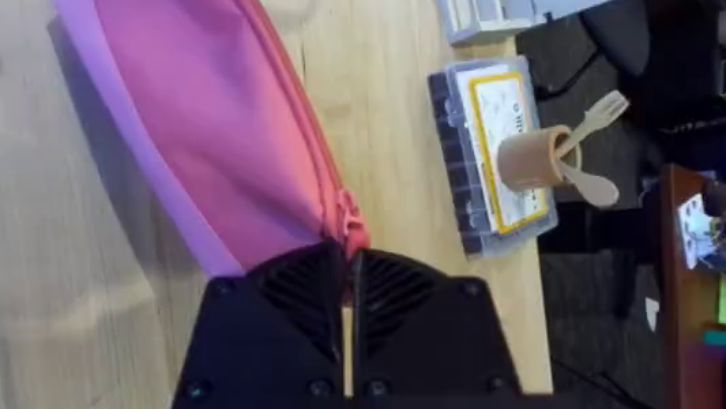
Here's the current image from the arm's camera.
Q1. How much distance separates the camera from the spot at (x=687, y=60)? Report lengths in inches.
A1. approx. 105.6 inches

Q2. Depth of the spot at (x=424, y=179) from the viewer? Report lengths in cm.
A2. approx. 49.1 centimetres

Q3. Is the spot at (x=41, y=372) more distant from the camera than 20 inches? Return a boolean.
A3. false

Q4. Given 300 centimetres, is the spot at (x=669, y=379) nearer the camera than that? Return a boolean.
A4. true

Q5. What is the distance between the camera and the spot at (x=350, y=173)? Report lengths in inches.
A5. approx. 17.0 inches

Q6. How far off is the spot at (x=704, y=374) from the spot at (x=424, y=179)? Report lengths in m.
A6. approx. 1.224 metres

